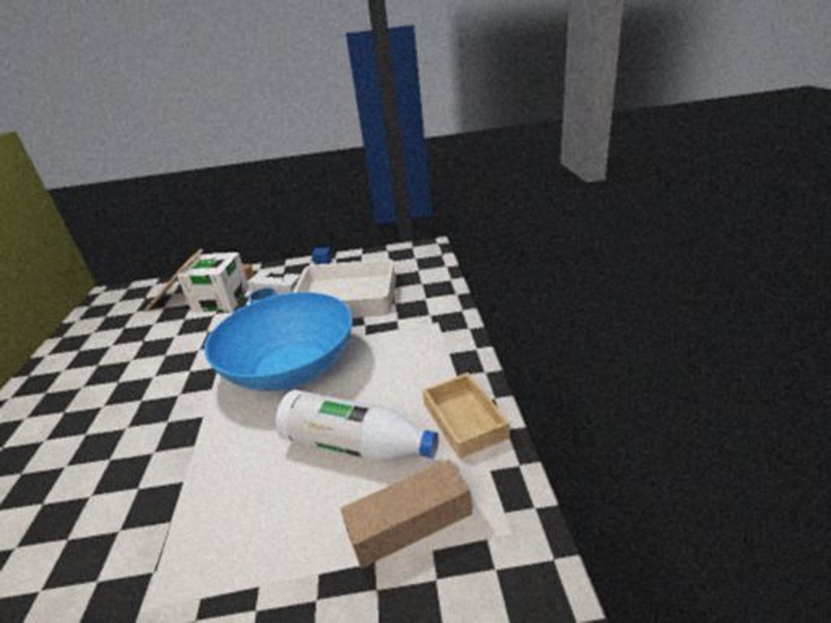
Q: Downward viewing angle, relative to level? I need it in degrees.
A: 32
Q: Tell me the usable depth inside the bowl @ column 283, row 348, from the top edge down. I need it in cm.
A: 6.8
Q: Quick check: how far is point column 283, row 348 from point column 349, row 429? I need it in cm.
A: 28.1
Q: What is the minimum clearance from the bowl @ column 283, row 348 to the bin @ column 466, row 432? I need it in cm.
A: 12.6
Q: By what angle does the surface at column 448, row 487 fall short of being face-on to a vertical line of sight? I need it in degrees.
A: 1
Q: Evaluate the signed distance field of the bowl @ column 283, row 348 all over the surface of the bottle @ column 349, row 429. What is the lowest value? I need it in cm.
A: 2.1
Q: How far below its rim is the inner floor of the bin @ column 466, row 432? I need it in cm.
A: 2.2
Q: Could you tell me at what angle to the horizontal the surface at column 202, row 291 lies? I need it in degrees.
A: 90
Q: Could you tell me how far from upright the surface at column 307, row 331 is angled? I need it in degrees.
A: 49
